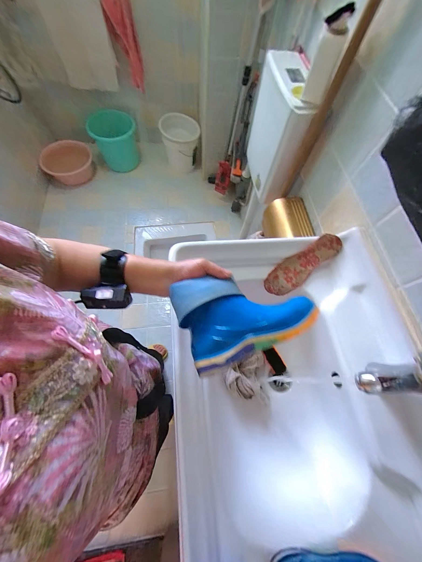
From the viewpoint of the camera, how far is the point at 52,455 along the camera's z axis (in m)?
0.160

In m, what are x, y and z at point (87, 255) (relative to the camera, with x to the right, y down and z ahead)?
(-0.195, -0.040, 0.330)

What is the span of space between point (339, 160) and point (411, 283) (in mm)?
404

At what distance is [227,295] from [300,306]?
0.375 feet

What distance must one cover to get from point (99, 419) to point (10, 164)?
1.737 meters

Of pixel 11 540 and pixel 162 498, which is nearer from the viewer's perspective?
pixel 11 540

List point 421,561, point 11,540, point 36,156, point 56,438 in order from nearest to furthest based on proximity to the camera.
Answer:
point 11,540, point 56,438, point 421,561, point 36,156

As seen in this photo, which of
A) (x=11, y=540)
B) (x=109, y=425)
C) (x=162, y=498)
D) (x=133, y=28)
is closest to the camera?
(x=11, y=540)

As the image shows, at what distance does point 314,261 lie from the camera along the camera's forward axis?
0.538 metres

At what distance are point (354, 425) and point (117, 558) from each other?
1.156 meters

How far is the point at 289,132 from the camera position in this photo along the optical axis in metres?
0.662

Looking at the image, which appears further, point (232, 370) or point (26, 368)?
point (232, 370)

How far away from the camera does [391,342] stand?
0.437 m

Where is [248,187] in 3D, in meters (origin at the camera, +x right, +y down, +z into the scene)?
(0.240, -0.600, 1.346)

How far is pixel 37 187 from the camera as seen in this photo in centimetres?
143.8

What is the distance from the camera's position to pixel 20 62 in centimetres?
114.3

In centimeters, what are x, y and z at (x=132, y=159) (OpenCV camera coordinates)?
(-63.4, -98.5, 168.7)

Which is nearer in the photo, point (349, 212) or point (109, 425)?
point (109, 425)

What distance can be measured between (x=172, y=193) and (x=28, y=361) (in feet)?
5.891

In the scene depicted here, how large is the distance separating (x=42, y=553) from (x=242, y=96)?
1538 millimetres

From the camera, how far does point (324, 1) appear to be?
0.679 meters

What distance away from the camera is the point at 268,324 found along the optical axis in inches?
11.91

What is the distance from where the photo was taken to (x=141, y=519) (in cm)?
89.2
